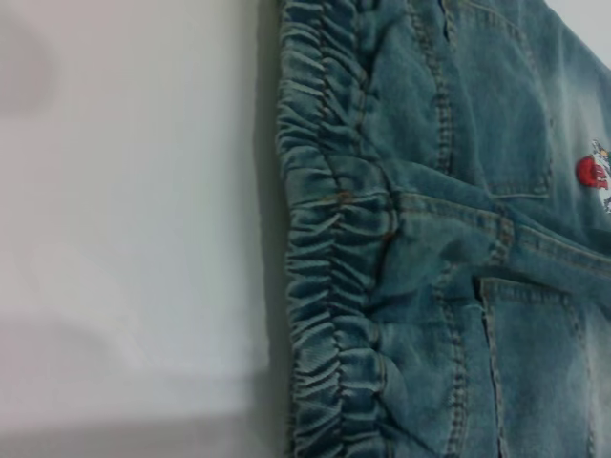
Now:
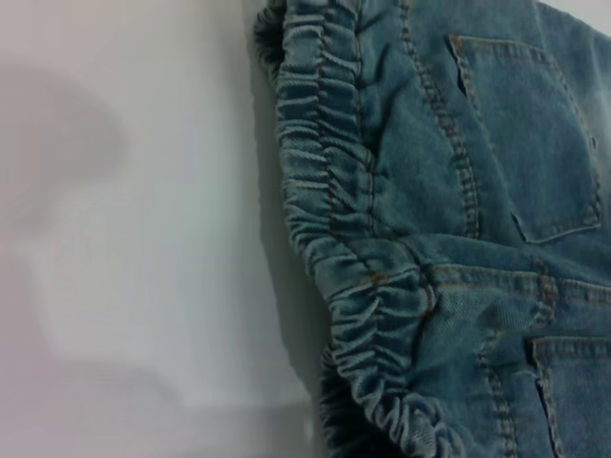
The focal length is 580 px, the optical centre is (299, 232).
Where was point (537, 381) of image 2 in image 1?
[483, 315]
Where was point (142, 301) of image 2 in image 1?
[136, 165]
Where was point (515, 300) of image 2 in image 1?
[476, 235]
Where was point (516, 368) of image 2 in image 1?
[465, 302]
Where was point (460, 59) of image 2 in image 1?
[447, 12]
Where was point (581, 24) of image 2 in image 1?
[553, 13]
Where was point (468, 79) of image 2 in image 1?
[452, 32]
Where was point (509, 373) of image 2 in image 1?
[460, 306]
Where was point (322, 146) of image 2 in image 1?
[321, 55]
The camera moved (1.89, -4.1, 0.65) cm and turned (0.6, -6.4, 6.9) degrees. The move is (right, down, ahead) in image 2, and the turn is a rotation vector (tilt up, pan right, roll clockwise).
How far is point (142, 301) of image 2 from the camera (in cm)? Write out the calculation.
Match in image 1: (136, 165)
Lens distortion: small
Without the rotation = (136, 165) rotated by (-0.6, 6.4, -6.9) degrees = (198, 188)
Parallax in y = 188 - 301 = -113 px
Pixels from centre = 188 - 232 = -44 px
Depth = (focal length * move down - pixels from centre * move ahead) / parallax = (580 * (-4.1) - (-44) * 0.65) / (-113) = (-2378 - (-28.6)) / (-113) = -2349.4 / (-113) = 20.8 cm
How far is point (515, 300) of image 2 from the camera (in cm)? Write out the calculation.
Match in image 1: (476, 235)
Lens distortion: small
Without the rotation = (476, 235) rotated by (-0.6, 6.4, -6.9) degrees = (549, 215)
Parallax in y = 215 - 300 = -85 px
Pixels from centre = 215 - 232 = -17 px
Depth = (focal length * move down - pixels from centre * move ahead) / parallax = (580 * (-4.1) - (-17) * 0.65) / (-85) = (-2378 - (-11.05)) / (-85) = -2366.95 / (-85) = 27.8 cm
